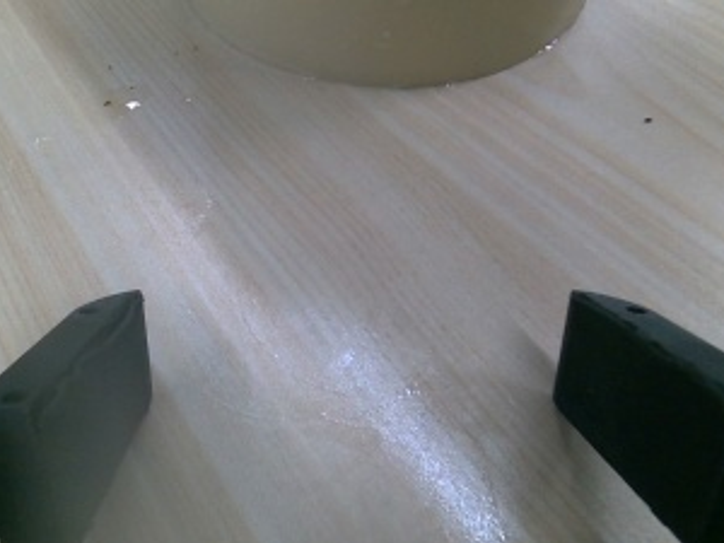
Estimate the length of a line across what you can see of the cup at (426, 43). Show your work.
Physical size ~ 9.0 cm
Opposite edges: (235, 43), (549, 43)
Apparent size = 549 - 235 = 314 px
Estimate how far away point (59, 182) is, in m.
0.130
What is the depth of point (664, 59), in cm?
15.0
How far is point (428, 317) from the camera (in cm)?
11.1
